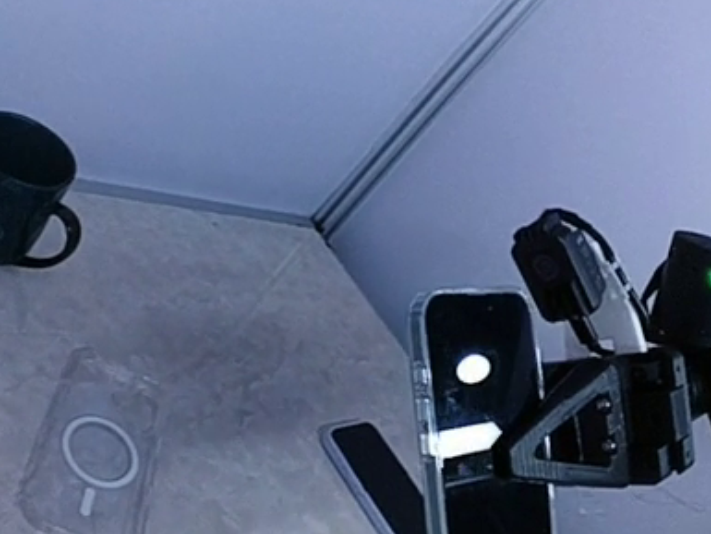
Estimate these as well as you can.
**Question:** Depth to the spot at (172, 523), please. Measure in inches. No need to be exact. Answer in a sentence.
**Answer:** Along the camera's viewing axis, the spot at (172, 523) is 15 inches out.

**Question:** Could you tell me how far apart the spot at (187, 82) and the case @ (93, 451) really are in inches? No need to be exact. Answer in a sentence.
**Answer:** From the spot at (187, 82) to the case @ (93, 451) it is 15 inches.

**Question:** Between the case @ (93, 451) and the spot at (527, 17), what's closest to the camera? Answer in a sentence.
**Answer:** Checking the case @ (93, 451) against the spot at (527, 17), the one with less depth is the case @ (93, 451).

**Question:** At what distance from the camera does the spot at (122, 135) appear in inches? No need to be exact. Answer in a sentence.
**Answer:** The spot at (122, 135) lies at roughly 25 inches from the camera.

**Question:** Say the depth of the spot at (460, 10). Measure in inches. No need to be exact. Tell me briefly.
**Answer:** The spot at (460, 10) is at a depth of 31 inches.

